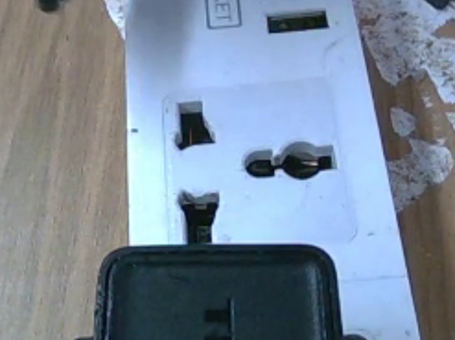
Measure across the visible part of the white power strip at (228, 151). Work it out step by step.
True size ≈ 4.8 cm
Edge pixels: (130, 171), (376, 122)
Apparent size = √((376 - 130)² + (171 - 122)²) = 251 px
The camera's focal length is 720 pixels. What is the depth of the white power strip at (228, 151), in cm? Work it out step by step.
Distance = focal length × true size / apparent size = 720 × 4.8 / 251 = 13.8 cm
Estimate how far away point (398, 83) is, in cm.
17.6
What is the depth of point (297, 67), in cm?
14.5
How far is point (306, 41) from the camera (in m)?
0.15
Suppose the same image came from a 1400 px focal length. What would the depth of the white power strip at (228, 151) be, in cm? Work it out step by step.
Distance = focal length × true size / apparent size = 1400 × 4.8 / 251 = 26.8 cm
